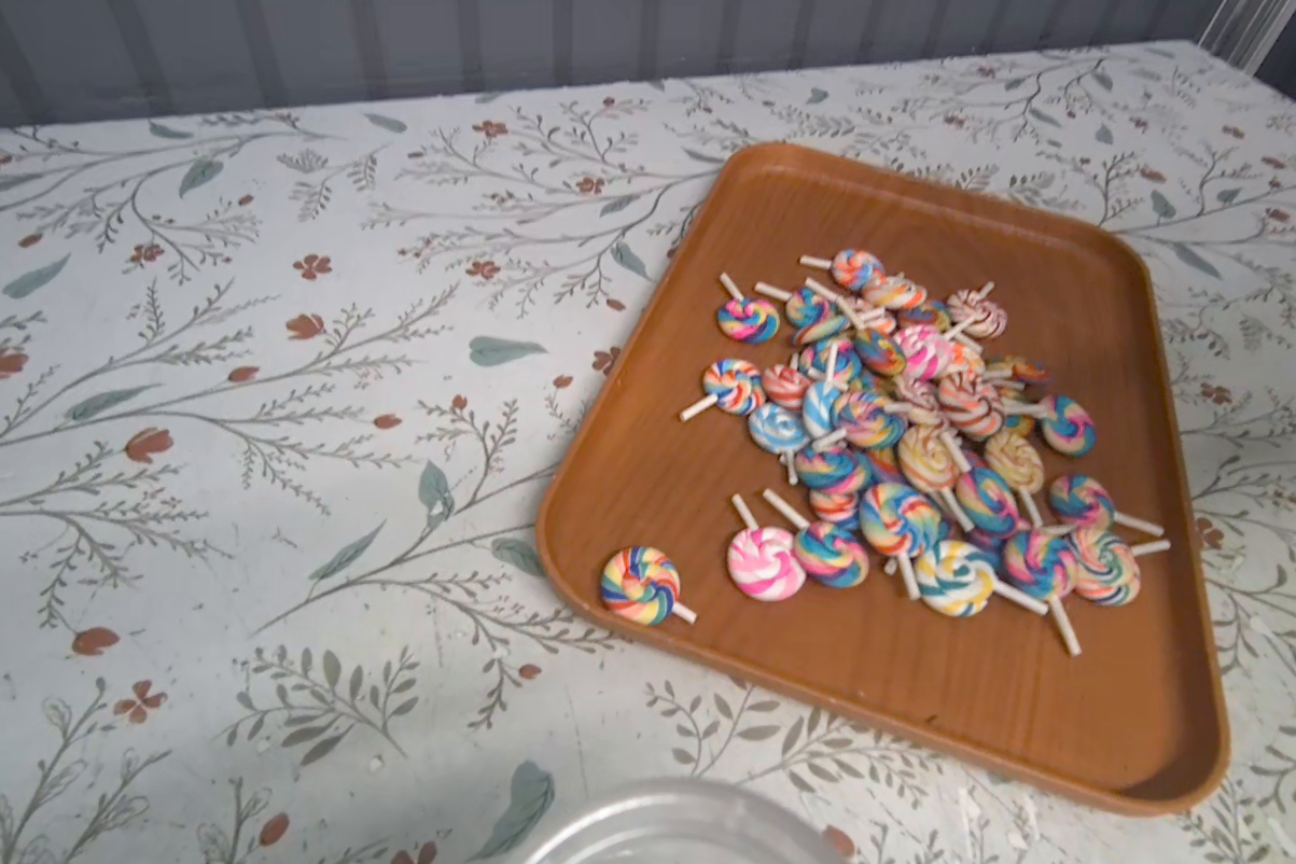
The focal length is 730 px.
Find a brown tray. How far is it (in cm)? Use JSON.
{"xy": [1106, 726], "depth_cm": 22.6}
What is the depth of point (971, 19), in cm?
53.4
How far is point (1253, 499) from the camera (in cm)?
29.6
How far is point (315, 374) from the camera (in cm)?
28.4
